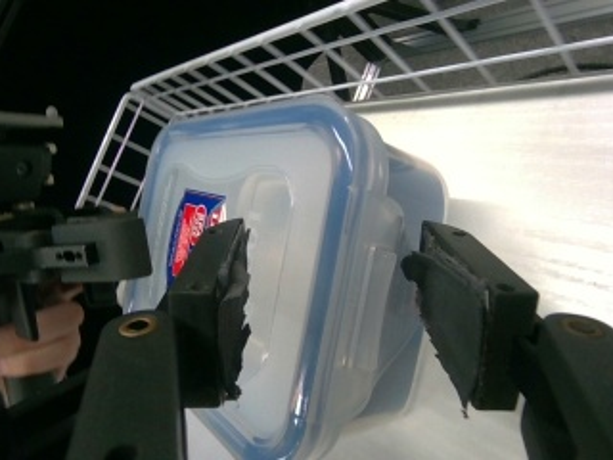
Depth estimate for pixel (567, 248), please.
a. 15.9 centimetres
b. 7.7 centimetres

a. 15.9 centimetres

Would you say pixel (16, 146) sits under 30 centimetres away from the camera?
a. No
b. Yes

b. Yes

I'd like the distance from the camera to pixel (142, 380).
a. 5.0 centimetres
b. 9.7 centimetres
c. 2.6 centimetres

a. 5.0 centimetres

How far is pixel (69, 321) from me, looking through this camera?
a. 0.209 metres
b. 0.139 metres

a. 0.209 metres

